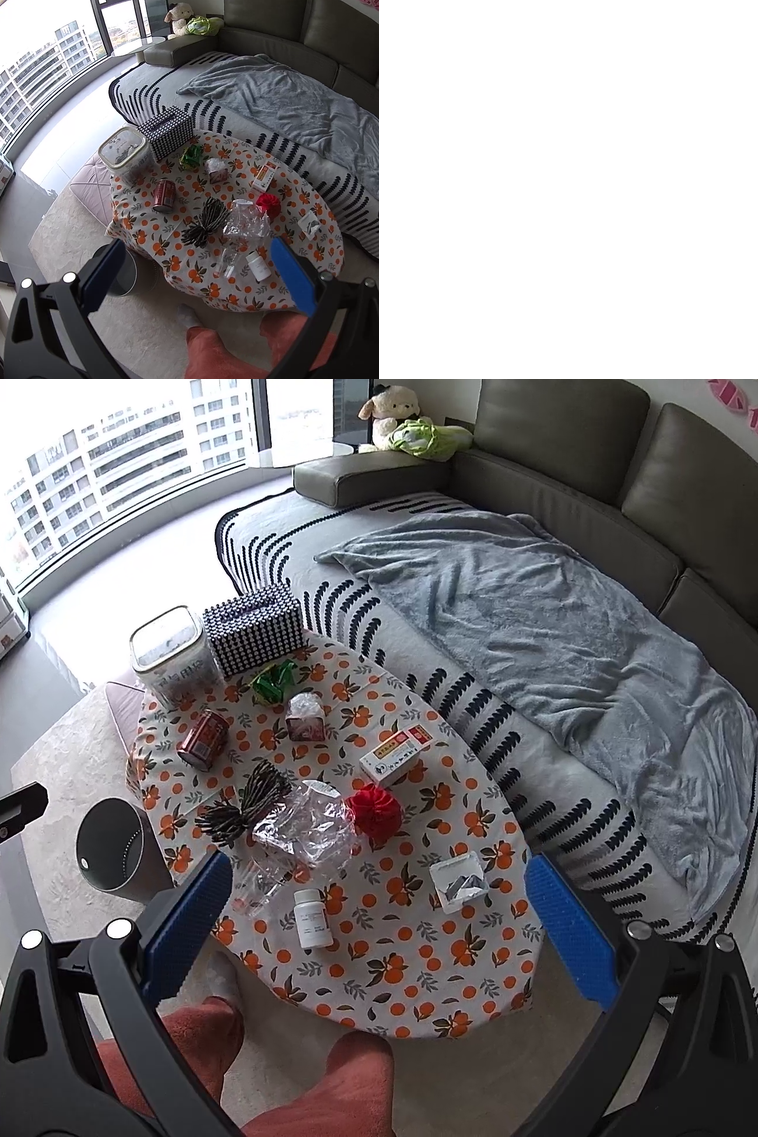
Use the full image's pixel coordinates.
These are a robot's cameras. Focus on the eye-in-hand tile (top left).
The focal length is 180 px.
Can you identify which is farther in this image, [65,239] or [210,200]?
[65,239]

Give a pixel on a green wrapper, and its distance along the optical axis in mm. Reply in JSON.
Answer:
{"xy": [190, 155], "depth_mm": 612}

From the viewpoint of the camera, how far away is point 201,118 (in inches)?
30.53

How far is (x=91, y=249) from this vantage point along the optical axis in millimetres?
927

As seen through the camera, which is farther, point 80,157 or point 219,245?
point 80,157

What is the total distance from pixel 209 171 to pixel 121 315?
2.873ft

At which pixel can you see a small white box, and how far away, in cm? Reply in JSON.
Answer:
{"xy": [264, 177], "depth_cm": 53.6}

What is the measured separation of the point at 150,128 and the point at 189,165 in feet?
0.655

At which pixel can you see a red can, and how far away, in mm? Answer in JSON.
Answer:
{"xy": [164, 196], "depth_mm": 525}

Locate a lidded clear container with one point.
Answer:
(124,153)

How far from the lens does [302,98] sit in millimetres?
716

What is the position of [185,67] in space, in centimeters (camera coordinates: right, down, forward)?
(-3.0, -75.7, 92.9)

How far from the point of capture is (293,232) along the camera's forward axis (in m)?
0.491

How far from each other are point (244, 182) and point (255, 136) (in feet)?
0.763

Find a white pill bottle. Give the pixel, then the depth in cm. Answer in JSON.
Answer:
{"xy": [258, 266], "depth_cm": 42.4}

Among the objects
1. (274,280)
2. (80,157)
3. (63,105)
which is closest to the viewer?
(274,280)

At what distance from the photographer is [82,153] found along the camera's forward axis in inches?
53.14

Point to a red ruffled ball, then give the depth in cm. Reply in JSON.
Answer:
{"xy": [268, 205], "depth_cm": 46.1}

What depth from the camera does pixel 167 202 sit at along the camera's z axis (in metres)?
0.519

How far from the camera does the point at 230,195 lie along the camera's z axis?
57.2cm

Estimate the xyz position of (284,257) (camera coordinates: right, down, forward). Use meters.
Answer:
(0.057, 0.042, 0.093)

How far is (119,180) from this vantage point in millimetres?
640

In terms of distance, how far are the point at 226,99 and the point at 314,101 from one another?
510 mm
